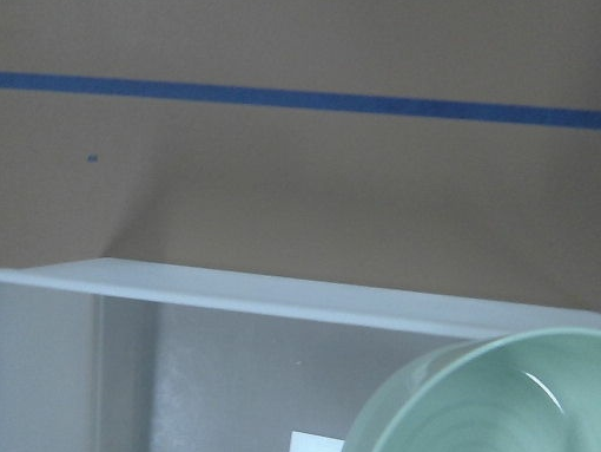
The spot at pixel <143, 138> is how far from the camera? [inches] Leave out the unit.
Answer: 12.9
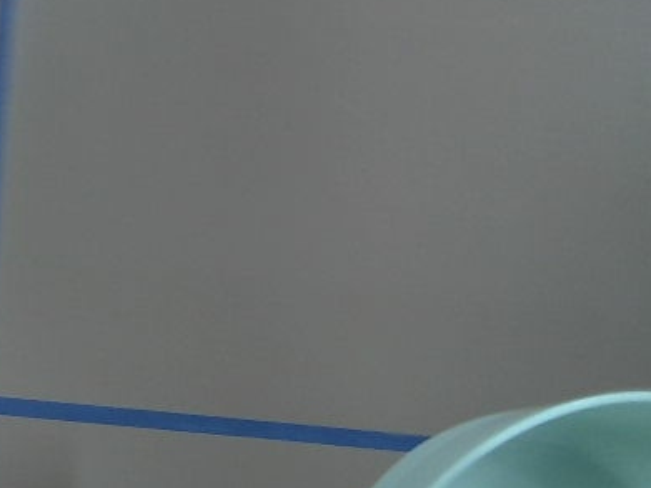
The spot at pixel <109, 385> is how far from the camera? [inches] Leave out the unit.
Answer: 16.7
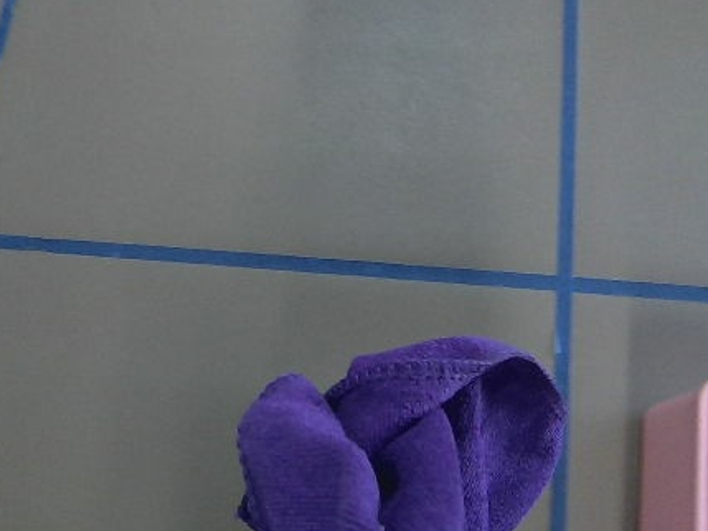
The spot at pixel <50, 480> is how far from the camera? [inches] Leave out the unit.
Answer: 18.6
